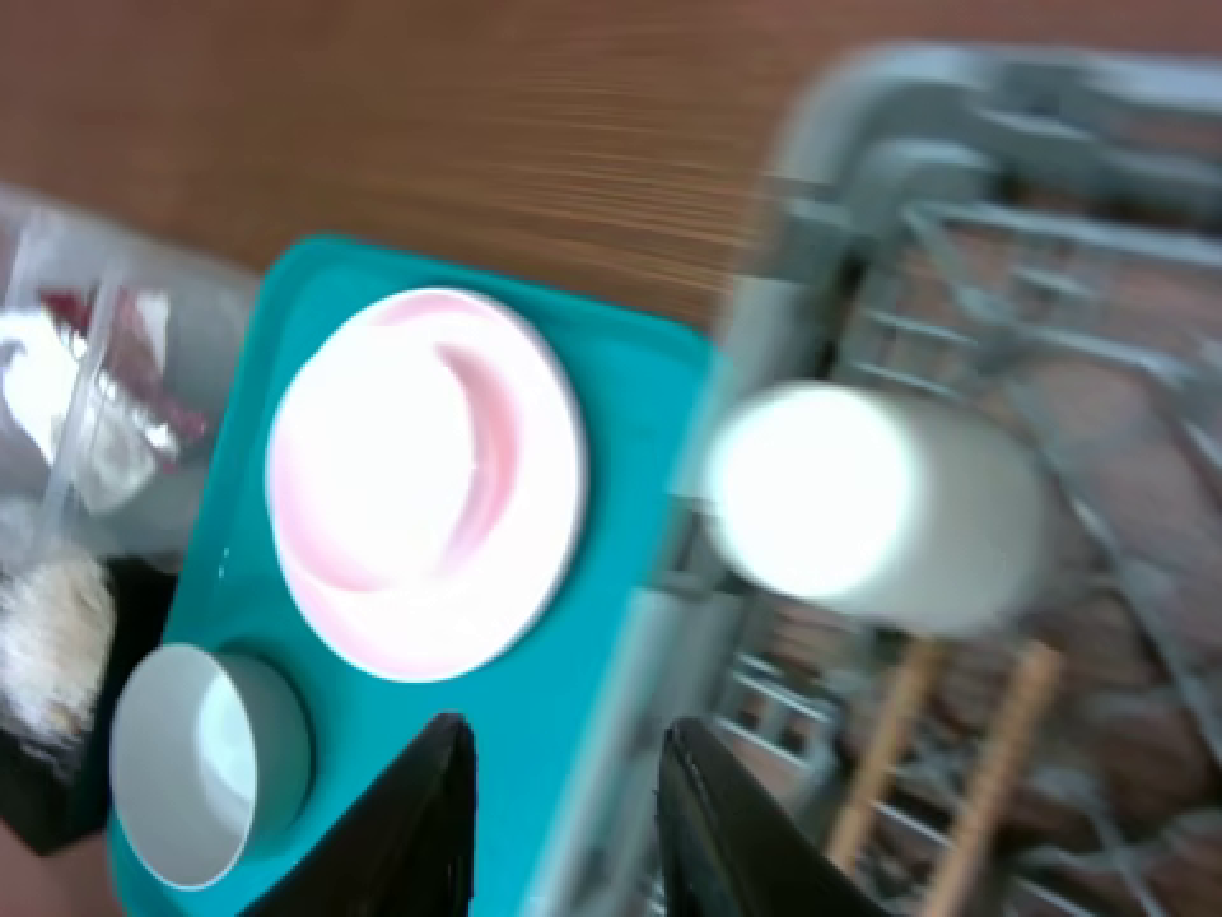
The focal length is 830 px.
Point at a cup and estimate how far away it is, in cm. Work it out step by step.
Location: (874, 505)
Edge pixels: (860, 617), (910, 398)
Size in pixels = sqrt((910 - 860)^2 + (617 - 398)^2) = 225 px
Actual size: about 5.9 cm
Distance from the camera = focal length * actual size / size in pixels = 830 * 5.9 / 225 = 21.8 cm
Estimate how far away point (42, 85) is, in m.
0.681
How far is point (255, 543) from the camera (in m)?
0.477
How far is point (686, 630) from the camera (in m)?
0.267
